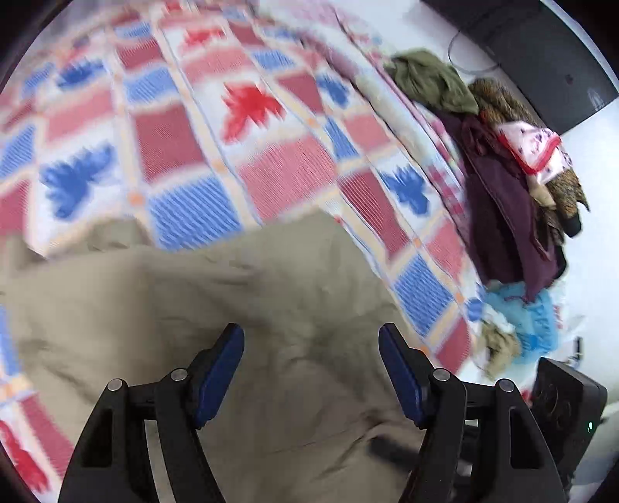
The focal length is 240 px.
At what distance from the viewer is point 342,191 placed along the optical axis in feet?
1.110

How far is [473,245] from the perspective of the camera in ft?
1.456

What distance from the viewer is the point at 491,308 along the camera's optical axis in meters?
0.604

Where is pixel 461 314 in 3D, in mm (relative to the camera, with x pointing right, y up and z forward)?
(261, -87, 352)

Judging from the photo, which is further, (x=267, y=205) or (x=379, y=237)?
(x=379, y=237)

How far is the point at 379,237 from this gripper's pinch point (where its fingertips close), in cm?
24.0

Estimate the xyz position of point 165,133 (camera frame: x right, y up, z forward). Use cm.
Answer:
(-21.5, 19.3, 26.4)

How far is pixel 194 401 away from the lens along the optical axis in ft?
0.203

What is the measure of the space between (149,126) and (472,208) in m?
0.630

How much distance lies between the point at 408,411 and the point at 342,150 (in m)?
0.383

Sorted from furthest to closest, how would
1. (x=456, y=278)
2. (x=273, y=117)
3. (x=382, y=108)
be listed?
(x=382, y=108) → (x=456, y=278) → (x=273, y=117)

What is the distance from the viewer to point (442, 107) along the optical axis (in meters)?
0.437

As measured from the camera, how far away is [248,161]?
0.305 m

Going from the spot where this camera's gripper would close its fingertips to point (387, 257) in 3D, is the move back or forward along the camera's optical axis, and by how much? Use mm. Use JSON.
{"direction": "forward", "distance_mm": 206}

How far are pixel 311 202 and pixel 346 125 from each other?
23.4 cm

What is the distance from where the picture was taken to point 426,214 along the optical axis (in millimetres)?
429

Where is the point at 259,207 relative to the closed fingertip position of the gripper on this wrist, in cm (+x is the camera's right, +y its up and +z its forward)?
(-6.5, 10.6, 15.8)

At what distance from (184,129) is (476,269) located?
60.8 cm

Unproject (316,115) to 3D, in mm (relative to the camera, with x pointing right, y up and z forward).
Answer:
(8, 263, 363)

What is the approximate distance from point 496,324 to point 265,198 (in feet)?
2.475

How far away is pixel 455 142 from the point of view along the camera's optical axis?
0.437m

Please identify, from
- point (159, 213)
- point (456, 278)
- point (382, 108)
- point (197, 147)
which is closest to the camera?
point (159, 213)

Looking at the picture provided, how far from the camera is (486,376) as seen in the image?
618 millimetres

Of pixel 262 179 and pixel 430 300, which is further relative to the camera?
pixel 430 300

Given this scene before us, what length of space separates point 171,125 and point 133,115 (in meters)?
0.078

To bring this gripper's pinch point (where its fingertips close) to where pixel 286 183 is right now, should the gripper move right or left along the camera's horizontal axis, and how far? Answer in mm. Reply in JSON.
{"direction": "left", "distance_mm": 33}
